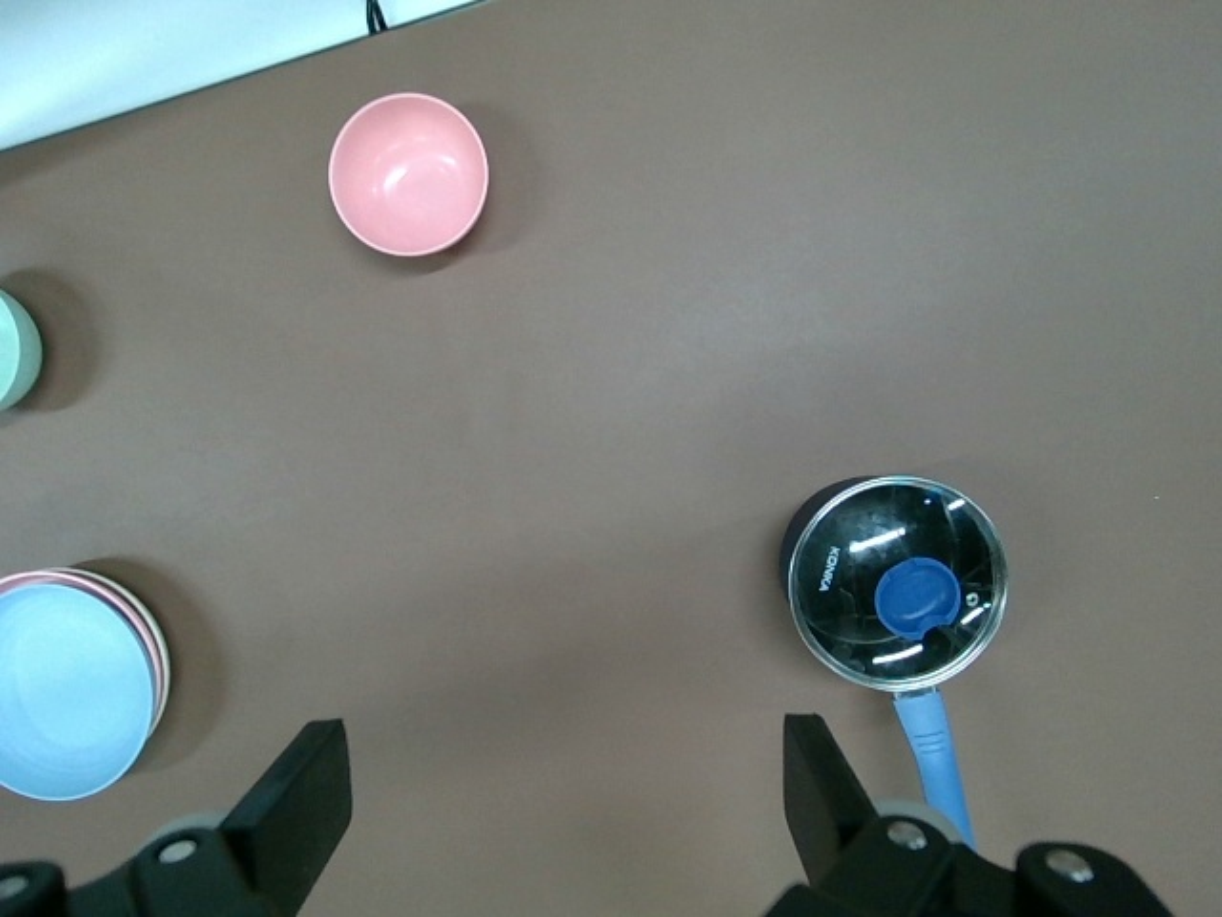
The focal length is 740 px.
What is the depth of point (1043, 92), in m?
0.627
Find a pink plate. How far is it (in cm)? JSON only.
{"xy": [409, 161], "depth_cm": 66.0}
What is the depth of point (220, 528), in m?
0.701
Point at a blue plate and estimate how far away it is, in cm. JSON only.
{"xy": [79, 702], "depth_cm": 68.8}
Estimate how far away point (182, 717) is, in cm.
71.6
